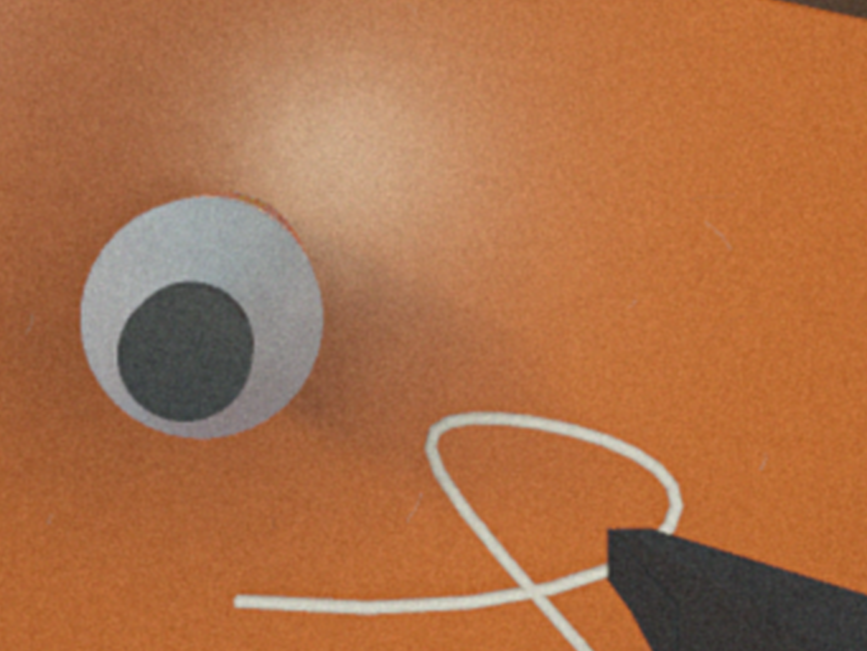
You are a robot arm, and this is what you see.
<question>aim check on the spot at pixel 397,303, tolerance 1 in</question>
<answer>no</answer>
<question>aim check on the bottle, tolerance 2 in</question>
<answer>yes</answer>
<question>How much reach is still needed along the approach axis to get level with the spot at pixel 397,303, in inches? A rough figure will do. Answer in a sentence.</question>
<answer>Along the tool axis, the spot at pixel 397,303 sits beyond the tool tip by 9 in.</answer>
